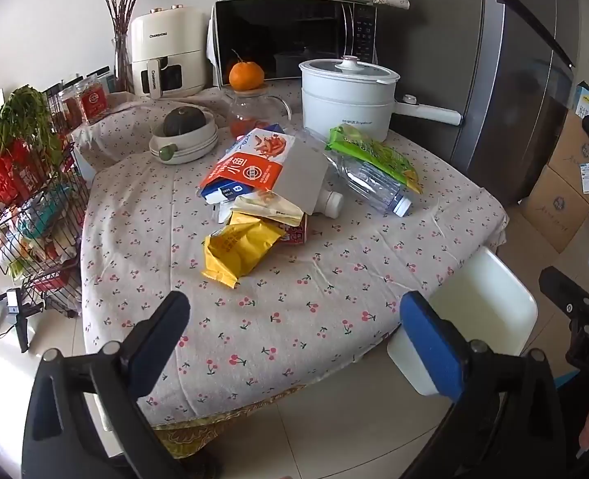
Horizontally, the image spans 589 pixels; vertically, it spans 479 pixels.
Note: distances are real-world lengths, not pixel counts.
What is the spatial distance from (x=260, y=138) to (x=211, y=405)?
1.177 ft

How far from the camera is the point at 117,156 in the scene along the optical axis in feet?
1.87

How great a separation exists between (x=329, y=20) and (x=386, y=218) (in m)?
0.55

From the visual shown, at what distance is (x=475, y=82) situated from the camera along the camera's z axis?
0.42 meters

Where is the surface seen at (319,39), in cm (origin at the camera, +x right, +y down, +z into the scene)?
(6.8, -52.9, 51.1)

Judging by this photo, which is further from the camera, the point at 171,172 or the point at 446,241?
the point at 171,172

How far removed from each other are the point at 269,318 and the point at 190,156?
0.39m

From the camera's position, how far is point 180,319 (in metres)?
0.10

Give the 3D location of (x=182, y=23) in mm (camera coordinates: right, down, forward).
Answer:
(-307, -578, 437)

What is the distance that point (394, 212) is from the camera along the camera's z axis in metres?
0.40

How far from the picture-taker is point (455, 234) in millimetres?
357

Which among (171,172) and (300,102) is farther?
(300,102)

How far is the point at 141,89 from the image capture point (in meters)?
0.54

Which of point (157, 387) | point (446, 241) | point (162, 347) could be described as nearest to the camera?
point (162, 347)

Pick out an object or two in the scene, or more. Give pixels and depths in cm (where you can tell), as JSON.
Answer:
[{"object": "squash", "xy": [184, 120], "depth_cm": 46.0}, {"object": "glass jar", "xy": [258, 110]}, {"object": "wire rack", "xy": [26, 194]}, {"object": "yellow snack bag", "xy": [239, 247], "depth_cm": 30.6}, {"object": "clear plastic bottle", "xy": [369, 181]}, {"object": "white electric pot", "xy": [347, 96], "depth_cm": 43.1}]

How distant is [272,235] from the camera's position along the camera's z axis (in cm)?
29.9

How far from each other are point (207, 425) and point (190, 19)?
0.87 metres

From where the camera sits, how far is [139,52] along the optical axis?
457 millimetres
